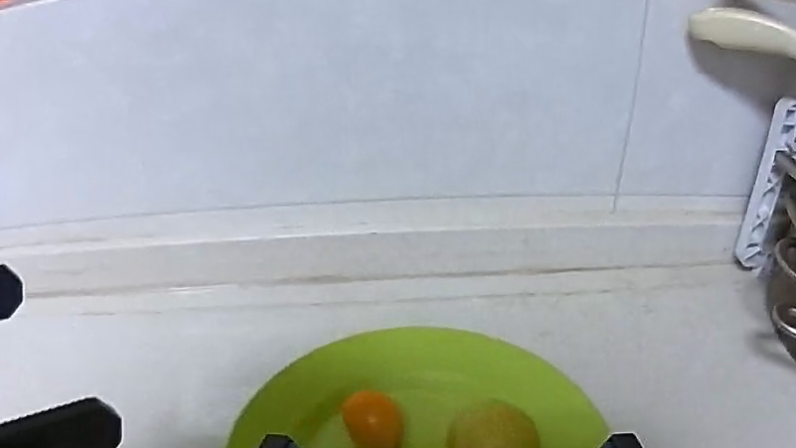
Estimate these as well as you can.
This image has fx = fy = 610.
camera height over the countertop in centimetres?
~29.1 cm
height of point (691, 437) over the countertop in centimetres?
~0.0 cm
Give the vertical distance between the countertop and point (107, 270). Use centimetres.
~2.2 cm
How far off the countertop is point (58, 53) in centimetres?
~20.6 cm
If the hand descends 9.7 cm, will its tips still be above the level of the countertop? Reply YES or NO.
YES
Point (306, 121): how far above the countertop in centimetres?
~13.2 cm
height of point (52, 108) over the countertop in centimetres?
~16.3 cm
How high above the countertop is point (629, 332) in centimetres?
~0.0 cm
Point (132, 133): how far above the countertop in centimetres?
~13.4 cm
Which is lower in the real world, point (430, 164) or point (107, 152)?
point (430, 164)
